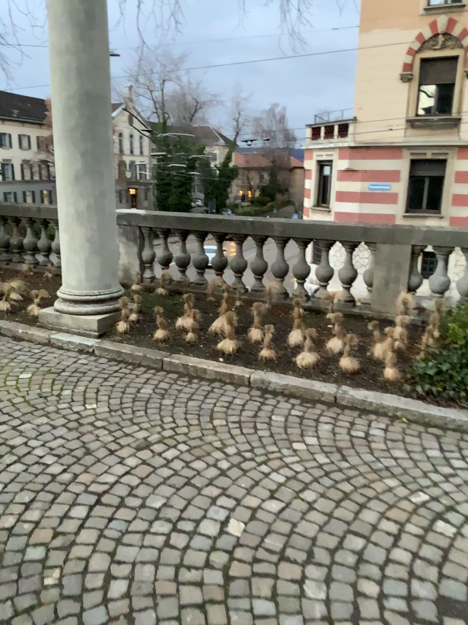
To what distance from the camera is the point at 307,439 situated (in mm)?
3197

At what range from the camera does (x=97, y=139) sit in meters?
4.65

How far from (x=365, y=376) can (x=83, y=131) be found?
3.22 meters

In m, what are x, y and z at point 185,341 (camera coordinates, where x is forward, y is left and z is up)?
(4.61, 0.43, -0.32)

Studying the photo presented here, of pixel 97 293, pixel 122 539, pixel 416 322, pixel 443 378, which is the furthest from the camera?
pixel 97 293

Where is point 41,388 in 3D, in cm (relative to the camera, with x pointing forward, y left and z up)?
(381, 142, -61)

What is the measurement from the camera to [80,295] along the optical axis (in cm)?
496

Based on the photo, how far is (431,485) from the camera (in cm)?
275

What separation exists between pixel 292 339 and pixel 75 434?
2.10m

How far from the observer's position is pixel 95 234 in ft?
15.9

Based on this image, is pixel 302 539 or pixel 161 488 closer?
pixel 302 539

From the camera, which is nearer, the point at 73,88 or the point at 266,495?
the point at 266,495

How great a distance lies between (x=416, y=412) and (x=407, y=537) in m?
1.33

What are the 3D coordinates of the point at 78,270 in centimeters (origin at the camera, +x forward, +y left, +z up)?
(496, 149, 33)

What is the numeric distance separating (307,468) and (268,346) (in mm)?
1666

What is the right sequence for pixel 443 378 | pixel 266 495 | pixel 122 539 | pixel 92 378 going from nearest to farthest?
pixel 122 539 → pixel 266 495 → pixel 443 378 → pixel 92 378

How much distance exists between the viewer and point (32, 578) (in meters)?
2.05

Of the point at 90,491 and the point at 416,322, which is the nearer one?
the point at 90,491

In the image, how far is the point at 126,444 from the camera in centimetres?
308

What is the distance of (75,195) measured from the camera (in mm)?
4758

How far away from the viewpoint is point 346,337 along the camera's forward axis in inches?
177

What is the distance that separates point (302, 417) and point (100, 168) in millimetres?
2908

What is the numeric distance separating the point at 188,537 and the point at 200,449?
762 millimetres
